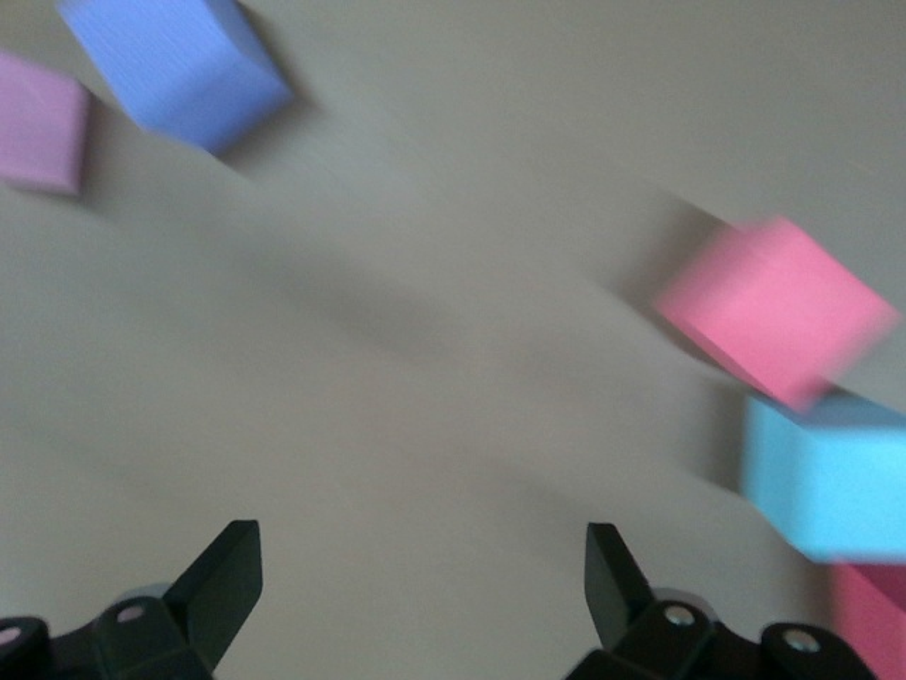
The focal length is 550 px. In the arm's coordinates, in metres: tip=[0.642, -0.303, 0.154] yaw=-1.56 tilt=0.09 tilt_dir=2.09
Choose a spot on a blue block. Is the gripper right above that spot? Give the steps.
Blue block: pixel (187, 67)
Where the gripper would land: (460, 416)
Gap right in the image: about -0.118 m
Gap up in the image: about 0.179 m
Image right, in the arm's axes = (cos(yaw), sin(yaw)) = (cos(-1.56), sin(-1.56)) = (0.011, -1.000)
Image up, in the arm's axes = (-sin(yaw), cos(yaw)) = (1.000, 0.011)
Move = gap right * image right + gap up * image up = -0.118 * (0.011, -1.000) + 0.179 * (1.000, 0.011) = (0.178, 0.120) m
Goal = tip + move = (0.642, -0.303) + (0.178, 0.120) = (0.820, -0.183) m
Length of the move = sqrt(0.178^2 + 0.120^2) = 0.215 m
Lined up (within 0.02 m)? 0.215 >= 0.02, so no
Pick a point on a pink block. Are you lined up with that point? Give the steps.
Pink block: pixel (43, 102)
Where the gripper would land: (460, 416)
Gap right in the image: about -0.231 m
Gap up in the image: about 0.183 m
Image right, in the arm's axes = (cos(yaw), sin(yaw)) = (cos(-1.56), sin(-1.56)) = (0.011, -1.000)
Image up, in the arm's axes = (-sin(yaw), cos(yaw)) = (1.000, 0.011)
Move = gap right * image right + gap up * image up = -0.231 * (0.011, -1.000) + 0.183 * (1.000, 0.011) = (0.180, 0.233) m
Goal = tip + move = (0.642, -0.303) + (0.180, 0.233) = (0.822, -0.070) m
Length of the move = sqrt(0.180^2 + 0.233^2) = 0.294 m
Lined up (within 0.02 m)? 0.294 >= 0.02, so no
